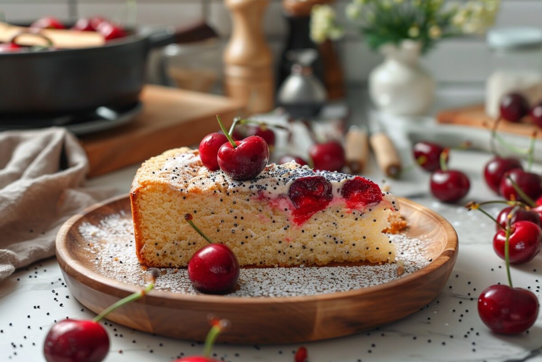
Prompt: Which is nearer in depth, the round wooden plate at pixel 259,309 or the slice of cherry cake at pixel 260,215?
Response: the round wooden plate

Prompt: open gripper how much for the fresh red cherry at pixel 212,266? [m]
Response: 0.024 m

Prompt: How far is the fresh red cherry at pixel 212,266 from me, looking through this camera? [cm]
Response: 46.0 cm

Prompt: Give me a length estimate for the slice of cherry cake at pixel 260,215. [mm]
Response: 140 mm

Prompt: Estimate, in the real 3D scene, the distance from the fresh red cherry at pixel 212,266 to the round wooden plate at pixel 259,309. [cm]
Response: 3.8 cm

